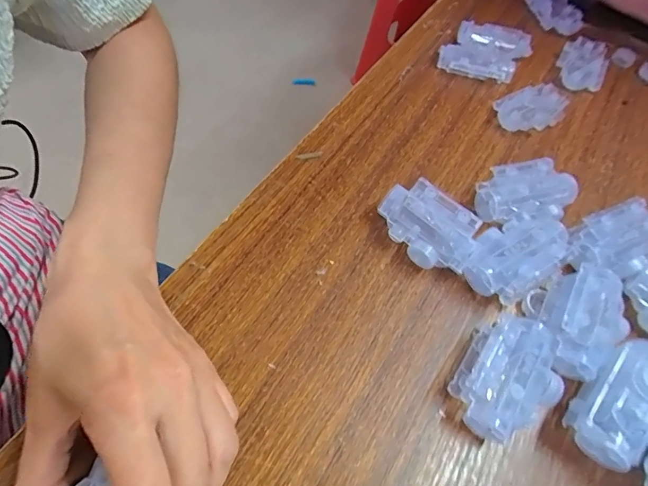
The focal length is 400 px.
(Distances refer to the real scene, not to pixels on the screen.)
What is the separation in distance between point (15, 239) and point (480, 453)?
38.2cm

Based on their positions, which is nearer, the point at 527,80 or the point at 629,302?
the point at 629,302

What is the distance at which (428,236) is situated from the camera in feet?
0.865

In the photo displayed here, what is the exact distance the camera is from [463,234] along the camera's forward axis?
25.9cm

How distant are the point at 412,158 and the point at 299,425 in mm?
209

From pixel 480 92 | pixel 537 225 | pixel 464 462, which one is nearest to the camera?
pixel 464 462

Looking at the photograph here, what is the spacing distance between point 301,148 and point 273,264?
102mm

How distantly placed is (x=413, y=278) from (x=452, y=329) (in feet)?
0.133

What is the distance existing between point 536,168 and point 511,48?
0.575 ft

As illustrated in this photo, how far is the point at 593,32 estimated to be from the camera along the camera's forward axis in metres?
0.420

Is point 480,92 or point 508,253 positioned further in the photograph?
point 480,92

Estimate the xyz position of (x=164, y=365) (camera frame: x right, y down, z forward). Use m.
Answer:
(-0.070, 0.054, 0.178)

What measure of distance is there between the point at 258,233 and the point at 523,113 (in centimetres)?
25.0

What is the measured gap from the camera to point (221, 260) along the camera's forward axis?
267mm

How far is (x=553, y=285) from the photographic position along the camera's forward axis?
0.265 metres

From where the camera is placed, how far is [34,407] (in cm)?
17.9

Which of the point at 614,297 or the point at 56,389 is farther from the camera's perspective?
the point at 614,297

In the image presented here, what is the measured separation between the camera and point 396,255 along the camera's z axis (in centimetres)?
27.9

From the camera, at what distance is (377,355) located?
245 millimetres

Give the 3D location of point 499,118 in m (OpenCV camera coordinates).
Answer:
(0.149, -0.107, 0.344)

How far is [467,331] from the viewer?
10.11 inches

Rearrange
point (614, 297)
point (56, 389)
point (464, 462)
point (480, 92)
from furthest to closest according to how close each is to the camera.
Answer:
point (480, 92), point (614, 297), point (464, 462), point (56, 389)

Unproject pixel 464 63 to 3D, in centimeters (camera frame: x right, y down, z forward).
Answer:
(12.7, -16.1, 36.3)
